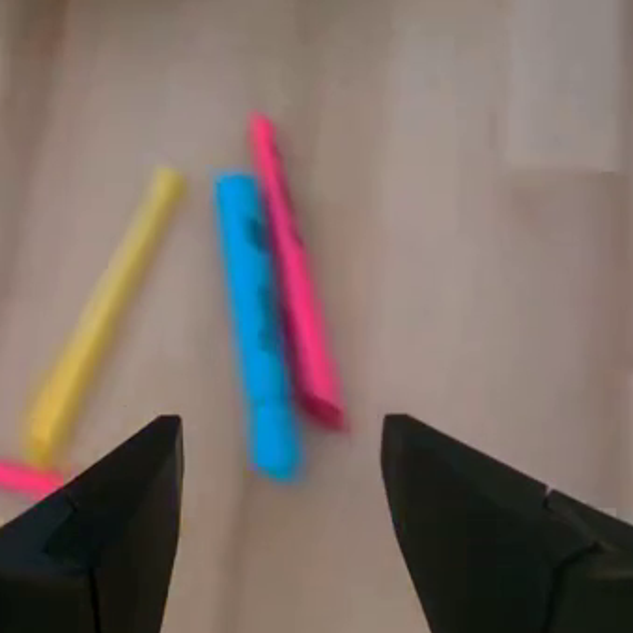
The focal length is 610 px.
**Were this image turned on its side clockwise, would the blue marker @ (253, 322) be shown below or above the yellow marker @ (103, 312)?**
below

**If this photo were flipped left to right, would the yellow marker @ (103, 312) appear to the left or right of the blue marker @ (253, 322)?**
right

